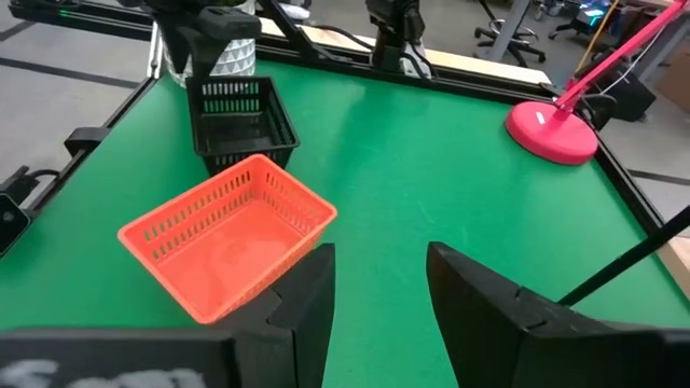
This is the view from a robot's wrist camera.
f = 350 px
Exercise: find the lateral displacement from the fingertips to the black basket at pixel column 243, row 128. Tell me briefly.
Roughly 15.0 cm to the left.

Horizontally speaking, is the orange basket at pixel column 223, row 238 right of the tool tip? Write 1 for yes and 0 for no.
0

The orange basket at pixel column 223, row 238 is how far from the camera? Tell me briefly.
Looks like 34.5 cm.

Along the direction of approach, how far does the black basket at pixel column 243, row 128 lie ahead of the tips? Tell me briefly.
About 37.4 cm, forward only.

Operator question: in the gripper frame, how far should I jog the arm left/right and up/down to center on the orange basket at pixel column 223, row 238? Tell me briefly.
You'd move 13.3 cm to the left and 10.3 cm down.

